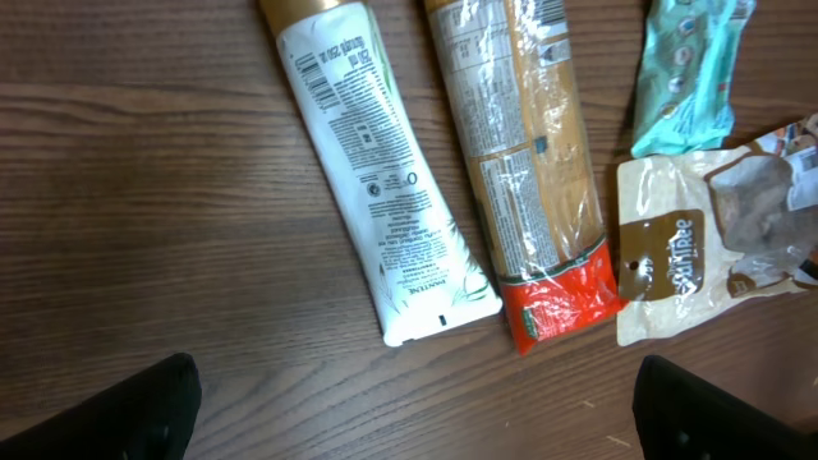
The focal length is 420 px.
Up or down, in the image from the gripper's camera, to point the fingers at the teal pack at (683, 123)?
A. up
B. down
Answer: A
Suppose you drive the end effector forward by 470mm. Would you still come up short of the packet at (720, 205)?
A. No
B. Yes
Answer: A
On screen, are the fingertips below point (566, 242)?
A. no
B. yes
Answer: B
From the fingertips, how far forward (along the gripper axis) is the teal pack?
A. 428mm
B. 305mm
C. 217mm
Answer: C
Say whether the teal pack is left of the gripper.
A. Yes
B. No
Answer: B
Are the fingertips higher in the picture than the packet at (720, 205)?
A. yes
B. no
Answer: B
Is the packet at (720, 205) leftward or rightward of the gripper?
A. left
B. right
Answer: B
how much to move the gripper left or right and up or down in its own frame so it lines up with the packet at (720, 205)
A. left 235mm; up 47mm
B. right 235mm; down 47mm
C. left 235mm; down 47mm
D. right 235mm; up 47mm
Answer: B
